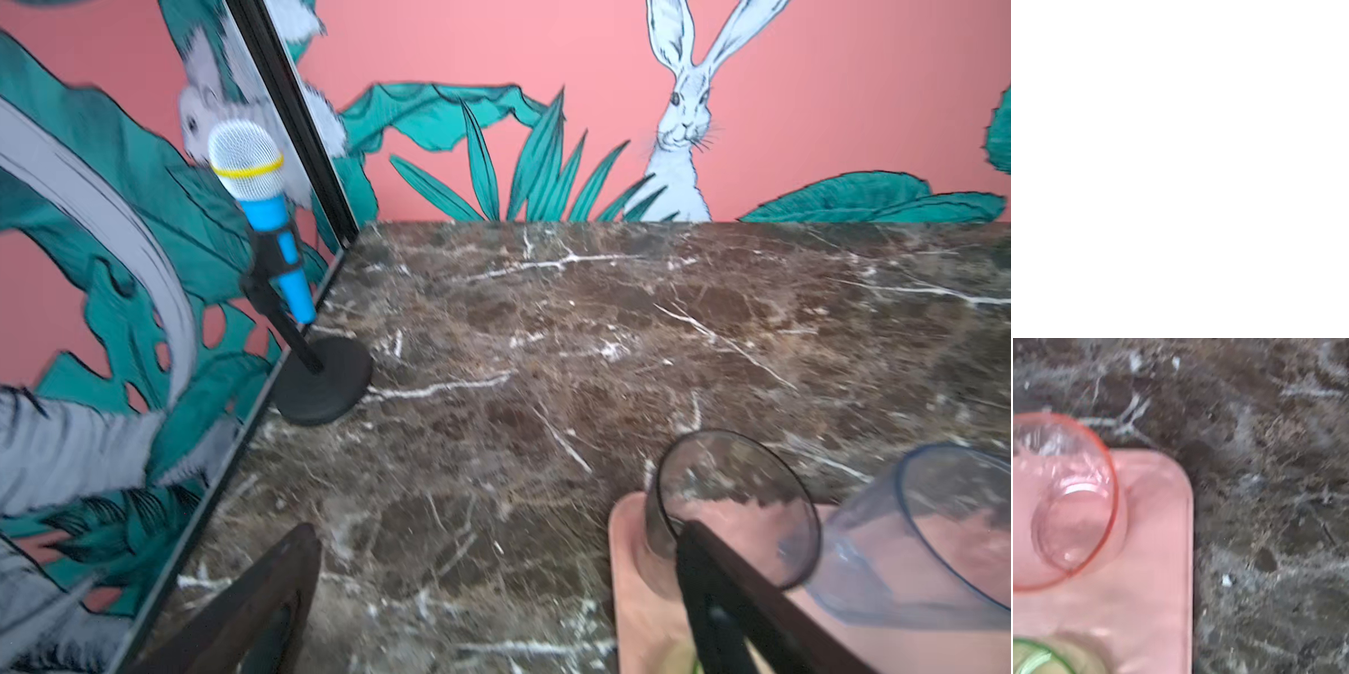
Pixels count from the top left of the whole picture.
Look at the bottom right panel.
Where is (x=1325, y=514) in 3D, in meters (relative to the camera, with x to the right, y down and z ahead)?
(0.106, 0.006, 0.314)

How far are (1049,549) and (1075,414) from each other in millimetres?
93

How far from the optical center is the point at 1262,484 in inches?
12.64

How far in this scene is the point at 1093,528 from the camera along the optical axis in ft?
1.051

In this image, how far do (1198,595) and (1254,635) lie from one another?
0.045 metres

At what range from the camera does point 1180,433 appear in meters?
0.332

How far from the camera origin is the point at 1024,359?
0.349 metres

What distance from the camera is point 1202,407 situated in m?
0.334

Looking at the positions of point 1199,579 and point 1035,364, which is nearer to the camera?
point 1199,579

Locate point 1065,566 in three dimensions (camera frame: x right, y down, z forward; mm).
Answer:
(-73, 37, 317)

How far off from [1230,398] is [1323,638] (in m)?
0.174

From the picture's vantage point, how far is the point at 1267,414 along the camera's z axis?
329mm

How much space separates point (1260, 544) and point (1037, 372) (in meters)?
0.203

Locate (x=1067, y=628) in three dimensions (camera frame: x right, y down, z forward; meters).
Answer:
(-0.070, 0.073, 0.311)

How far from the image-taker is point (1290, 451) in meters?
0.324

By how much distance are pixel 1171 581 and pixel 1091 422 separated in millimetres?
122

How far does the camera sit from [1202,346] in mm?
342

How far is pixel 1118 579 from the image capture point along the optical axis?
314mm

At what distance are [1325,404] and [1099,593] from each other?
206 mm
